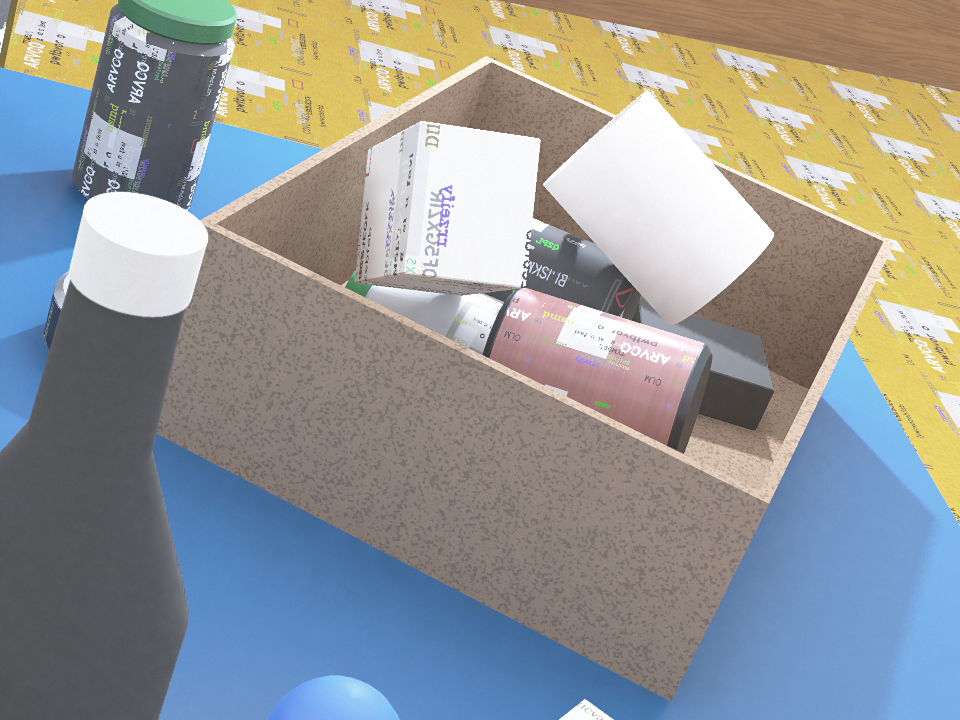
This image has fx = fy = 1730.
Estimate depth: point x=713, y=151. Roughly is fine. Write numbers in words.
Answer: Three thousand eight hundred fifty-seven millimetres.
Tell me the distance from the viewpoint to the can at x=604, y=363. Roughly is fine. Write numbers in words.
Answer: Eight hundred eighty millimetres.
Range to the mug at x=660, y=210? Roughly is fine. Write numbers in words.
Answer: Nine hundred sixty-two millimetres.
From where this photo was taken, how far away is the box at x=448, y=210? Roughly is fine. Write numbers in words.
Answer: Eight hundred fifty-seven millimetres.
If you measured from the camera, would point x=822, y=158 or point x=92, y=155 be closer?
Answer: Point x=92, y=155.
